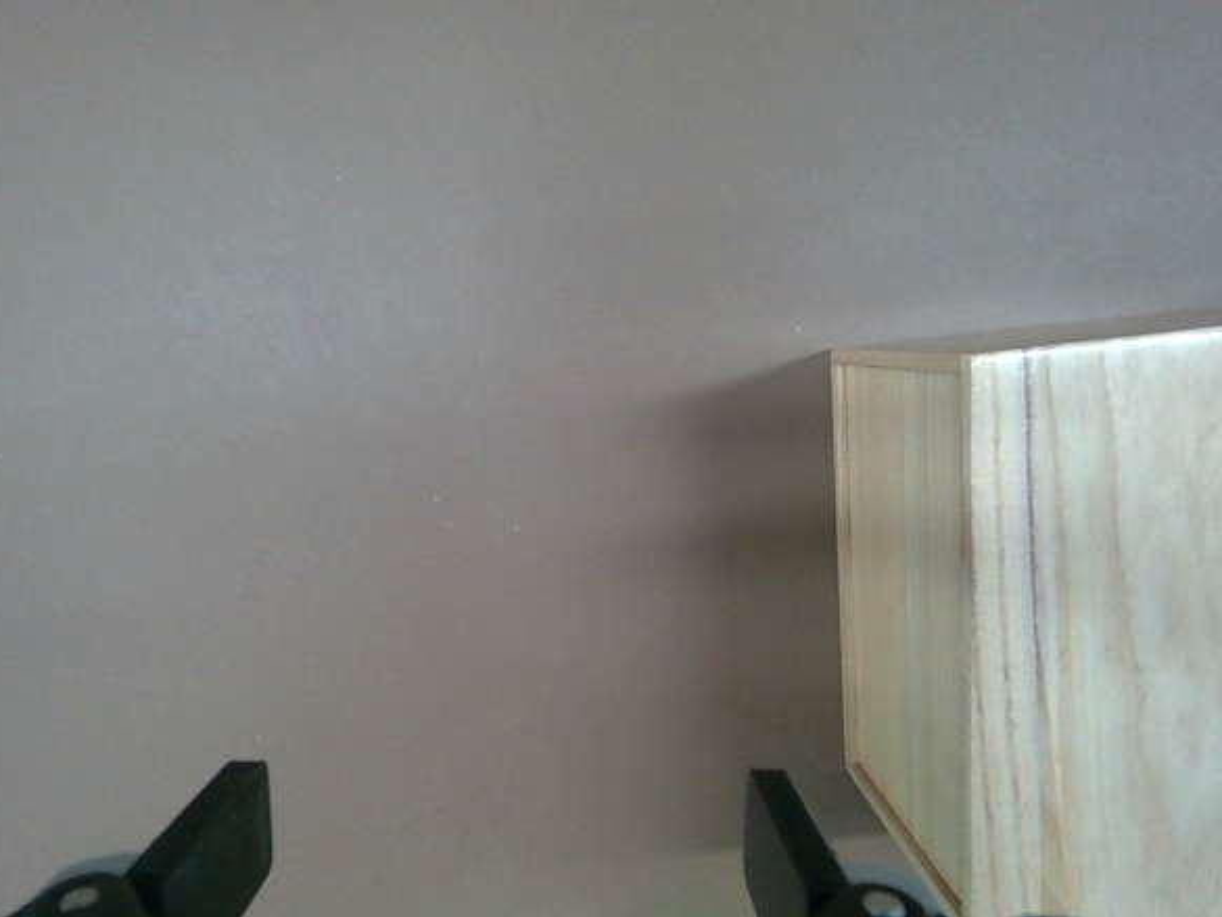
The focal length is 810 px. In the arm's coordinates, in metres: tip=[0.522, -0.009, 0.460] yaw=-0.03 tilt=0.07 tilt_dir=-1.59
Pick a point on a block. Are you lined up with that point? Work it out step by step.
Block: pixel (1028, 485)
Where the gripper would land: (546, 491)
Error right in the picture ≈ 0.253 m
Error up in the picture ≈ 0.030 m
Picture right, in the arm's axes = (cos(yaw), sin(yaw)) = (cos(-0.03), sin(-0.03)) = (1.000, -0.030)
Picture up, in the arm's axes = (-sin(yaw), cos(yaw)) = (0.030, 1.000)
Move = error right × picture right + error up × picture up = 0.253 × (1.000, -0.030) + 0.030 × (0.030, 1.000) = (0.254, 0.022) m
New position = tip + move = (0.522, -0.009) + (0.254, 0.022) = (0.776, 0.013) m
Distance to move = √(0.254² + 0.022²) = 0.255 m
Lined up (within 0.02 m)? 0.255 ≥ 0.02, so no
